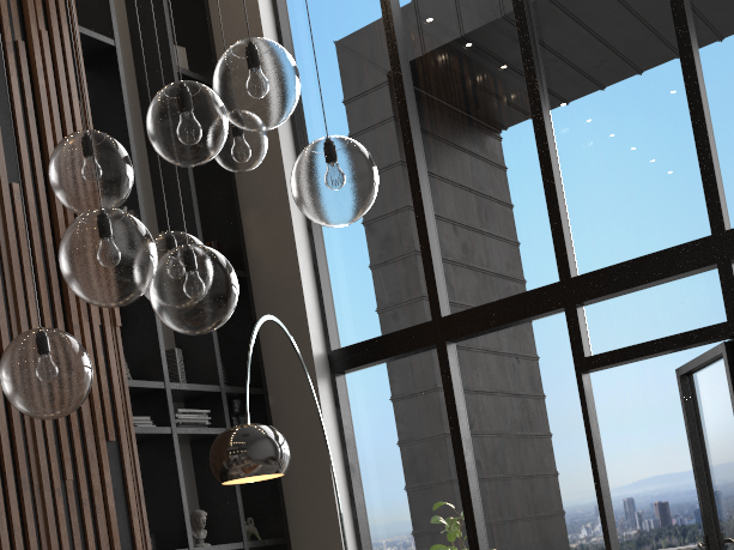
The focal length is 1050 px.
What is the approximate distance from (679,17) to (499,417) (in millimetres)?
2358

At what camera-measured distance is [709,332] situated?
5.75m

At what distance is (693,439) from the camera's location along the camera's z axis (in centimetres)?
640

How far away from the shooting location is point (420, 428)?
674 cm

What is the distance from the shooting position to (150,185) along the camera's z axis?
728cm

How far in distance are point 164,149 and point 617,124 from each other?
4337 mm

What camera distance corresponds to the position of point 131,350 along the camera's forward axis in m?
6.51

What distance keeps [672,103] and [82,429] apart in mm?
3657

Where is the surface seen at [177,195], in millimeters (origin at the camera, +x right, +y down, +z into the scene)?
(-1256, -513, 7138)

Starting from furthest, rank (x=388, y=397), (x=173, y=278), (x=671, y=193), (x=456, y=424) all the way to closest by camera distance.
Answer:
(x=388, y=397) > (x=456, y=424) > (x=671, y=193) > (x=173, y=278)

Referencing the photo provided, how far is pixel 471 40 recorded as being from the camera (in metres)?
6.94

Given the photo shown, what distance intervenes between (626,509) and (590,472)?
18310 mm

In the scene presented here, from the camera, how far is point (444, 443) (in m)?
6.63

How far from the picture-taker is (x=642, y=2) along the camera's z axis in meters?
6.35

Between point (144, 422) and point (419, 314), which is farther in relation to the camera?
point (419, 314)

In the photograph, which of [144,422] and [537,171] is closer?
[144,422]

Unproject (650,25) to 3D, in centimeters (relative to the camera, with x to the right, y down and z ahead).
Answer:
(154, -132, 631)

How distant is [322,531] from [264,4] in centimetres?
360

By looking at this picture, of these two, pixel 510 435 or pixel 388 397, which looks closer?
pixel 510 435

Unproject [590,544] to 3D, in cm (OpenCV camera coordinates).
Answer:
(131, 155, 602)

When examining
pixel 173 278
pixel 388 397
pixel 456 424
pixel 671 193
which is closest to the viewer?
pixel 173 278

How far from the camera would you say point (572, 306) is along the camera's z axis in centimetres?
619

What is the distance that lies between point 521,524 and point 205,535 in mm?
1964
